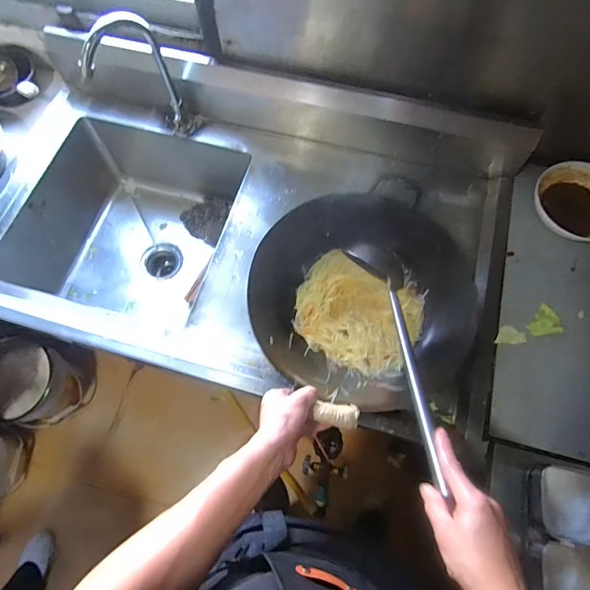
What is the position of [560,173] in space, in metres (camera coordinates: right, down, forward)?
(0.581, -0.266, 0.893)

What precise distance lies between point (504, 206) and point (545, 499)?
1.889ft

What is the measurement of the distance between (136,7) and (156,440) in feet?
4.874

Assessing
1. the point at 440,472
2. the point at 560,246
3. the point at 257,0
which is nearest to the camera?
the point at 440,472

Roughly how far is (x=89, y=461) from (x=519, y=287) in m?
1.647

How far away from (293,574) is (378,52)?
90.0 cm

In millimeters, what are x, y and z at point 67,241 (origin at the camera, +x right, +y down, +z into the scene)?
(-672, -158, 1204)

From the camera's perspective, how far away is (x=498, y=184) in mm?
910

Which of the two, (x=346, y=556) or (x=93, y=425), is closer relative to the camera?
(x=346, y=556)

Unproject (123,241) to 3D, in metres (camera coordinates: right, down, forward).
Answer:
(-0.501, -0.157, 1.193)

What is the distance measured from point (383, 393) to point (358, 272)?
24.3cm

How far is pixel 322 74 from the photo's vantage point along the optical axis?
883 mm

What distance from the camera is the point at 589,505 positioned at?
25.49 inches

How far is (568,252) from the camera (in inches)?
33.20

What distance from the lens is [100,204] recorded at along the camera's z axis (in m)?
1.234

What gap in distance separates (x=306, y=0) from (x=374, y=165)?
1.195ft

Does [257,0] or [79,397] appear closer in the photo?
[257,0]

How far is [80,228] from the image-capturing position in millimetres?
1214

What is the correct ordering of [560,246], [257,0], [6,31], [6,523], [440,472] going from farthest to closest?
[6,523] > [6,31] > [560,246] > [257,0] > [440,472]

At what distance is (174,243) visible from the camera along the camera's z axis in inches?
46.13

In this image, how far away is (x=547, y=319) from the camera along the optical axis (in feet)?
2.576

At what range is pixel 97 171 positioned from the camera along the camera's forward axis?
3.873 feet

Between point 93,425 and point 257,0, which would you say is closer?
point 257,0
